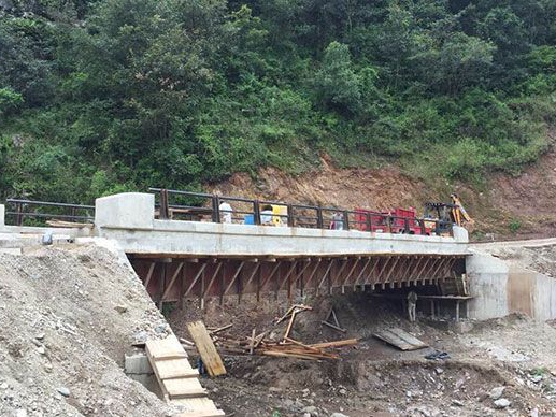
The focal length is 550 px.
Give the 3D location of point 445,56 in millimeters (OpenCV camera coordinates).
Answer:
(11397, -10338, 37743)

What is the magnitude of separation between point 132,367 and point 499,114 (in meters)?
36.0

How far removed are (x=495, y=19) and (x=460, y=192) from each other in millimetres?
14723

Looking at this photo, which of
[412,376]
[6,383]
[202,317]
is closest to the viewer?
[6,383]

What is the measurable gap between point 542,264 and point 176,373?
864 inches

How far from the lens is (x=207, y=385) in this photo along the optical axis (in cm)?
1743

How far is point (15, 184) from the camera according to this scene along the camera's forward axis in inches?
925

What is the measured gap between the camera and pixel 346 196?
3161cm

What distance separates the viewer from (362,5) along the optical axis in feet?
137

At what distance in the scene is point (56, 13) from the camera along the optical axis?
31.7 m

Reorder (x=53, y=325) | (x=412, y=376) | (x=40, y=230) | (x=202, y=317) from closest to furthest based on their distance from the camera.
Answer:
(x=53, y=325), (x=40, y=230), (x=412, y=376), (x=202, y=317)

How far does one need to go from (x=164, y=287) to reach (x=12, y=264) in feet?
15.0

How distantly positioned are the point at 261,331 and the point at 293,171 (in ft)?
32.2

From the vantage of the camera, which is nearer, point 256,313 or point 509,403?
point 509,403

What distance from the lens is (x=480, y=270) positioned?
2539 cm

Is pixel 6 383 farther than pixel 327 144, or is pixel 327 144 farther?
pixel 327 144

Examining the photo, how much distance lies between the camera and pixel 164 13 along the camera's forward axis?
94.0 ft

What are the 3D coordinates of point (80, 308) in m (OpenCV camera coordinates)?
(-2.96, 1.50, 8.28)

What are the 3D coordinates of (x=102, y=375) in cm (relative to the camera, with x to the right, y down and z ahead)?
(-225, 215, 712)

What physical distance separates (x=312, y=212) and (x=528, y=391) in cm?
1438

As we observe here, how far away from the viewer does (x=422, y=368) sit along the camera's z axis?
67.3 ft

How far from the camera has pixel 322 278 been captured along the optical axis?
1780 cm
